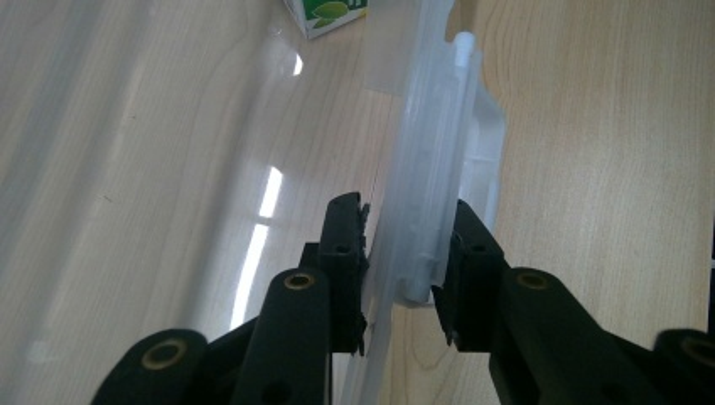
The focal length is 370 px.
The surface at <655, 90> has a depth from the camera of 18.8cm.
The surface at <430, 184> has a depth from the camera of 7.6cm.
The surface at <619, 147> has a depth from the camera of 18.3cm.
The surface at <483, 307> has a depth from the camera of 7.5cm.
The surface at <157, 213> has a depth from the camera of 17.5cm.
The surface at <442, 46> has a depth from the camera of 7.6cm.
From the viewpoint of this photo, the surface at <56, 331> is 16.6cm away.
